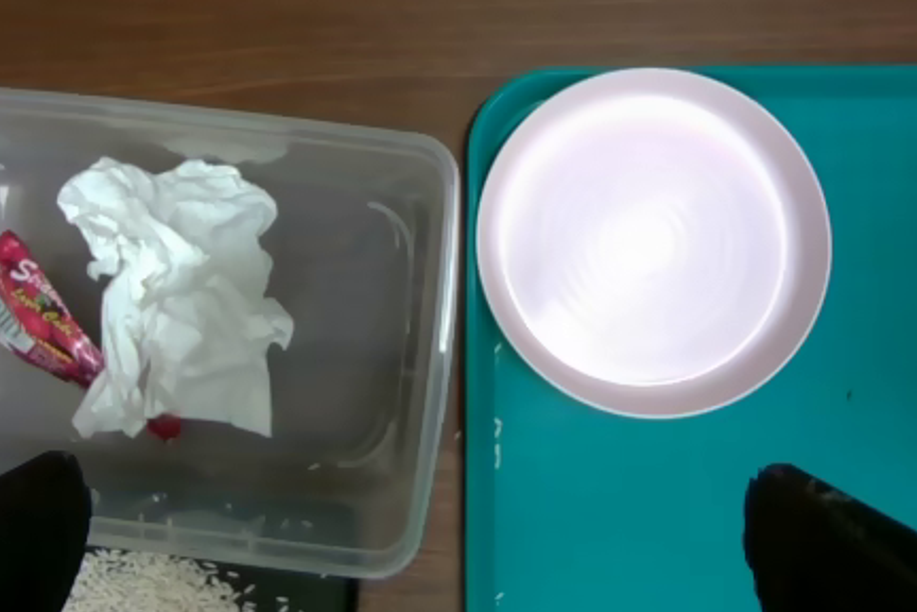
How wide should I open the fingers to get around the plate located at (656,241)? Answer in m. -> 0.188 m
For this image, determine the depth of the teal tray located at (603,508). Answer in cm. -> 37.2 cm
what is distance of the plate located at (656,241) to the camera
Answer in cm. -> 38.4 cm
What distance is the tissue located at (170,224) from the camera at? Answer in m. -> 0.348 m
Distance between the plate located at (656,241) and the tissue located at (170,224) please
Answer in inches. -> 10.3 in
